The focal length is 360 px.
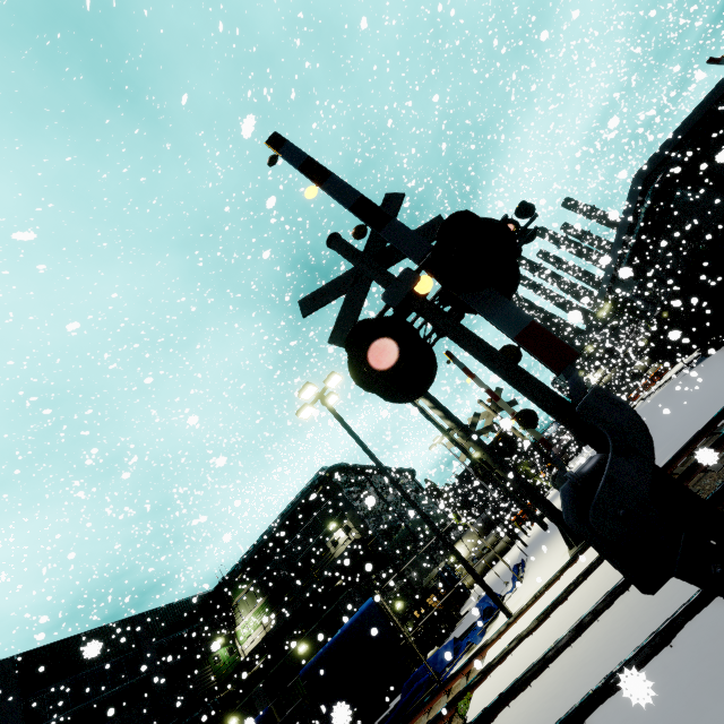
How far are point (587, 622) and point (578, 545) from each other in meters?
5.42

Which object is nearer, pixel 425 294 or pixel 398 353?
pixel 398 353

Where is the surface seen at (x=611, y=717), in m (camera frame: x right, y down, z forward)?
(2.37, 3.39, 3.45)

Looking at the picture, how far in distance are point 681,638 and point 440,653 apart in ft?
39.7

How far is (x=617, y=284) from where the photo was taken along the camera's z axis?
130 feet

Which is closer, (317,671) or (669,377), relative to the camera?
(317,671)

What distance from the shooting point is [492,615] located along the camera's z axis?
1301 centimetres

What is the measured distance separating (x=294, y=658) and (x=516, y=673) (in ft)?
67.4

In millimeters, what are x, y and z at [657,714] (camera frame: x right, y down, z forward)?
(2472, 2945, 3025)

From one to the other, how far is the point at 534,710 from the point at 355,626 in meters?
9.36

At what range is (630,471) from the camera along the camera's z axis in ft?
7.41

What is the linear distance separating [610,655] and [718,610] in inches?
61.9

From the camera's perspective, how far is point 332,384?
49.8 ft

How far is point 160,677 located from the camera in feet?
84.4

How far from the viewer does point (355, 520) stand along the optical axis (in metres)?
30.3

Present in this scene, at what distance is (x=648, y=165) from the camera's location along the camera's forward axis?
82.5 feet

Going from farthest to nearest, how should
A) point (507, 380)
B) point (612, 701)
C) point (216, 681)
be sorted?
point (216, 681)
point (612, 701)
point (507, 380)

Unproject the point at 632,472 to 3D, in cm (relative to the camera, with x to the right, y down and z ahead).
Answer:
(168, 69, 225)

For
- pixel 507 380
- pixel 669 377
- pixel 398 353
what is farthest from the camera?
pixel 669 377

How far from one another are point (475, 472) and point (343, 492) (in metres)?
21.2

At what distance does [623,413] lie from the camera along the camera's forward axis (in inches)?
92.7

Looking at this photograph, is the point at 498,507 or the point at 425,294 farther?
the point at 498,507

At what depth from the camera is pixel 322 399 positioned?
15.1 m
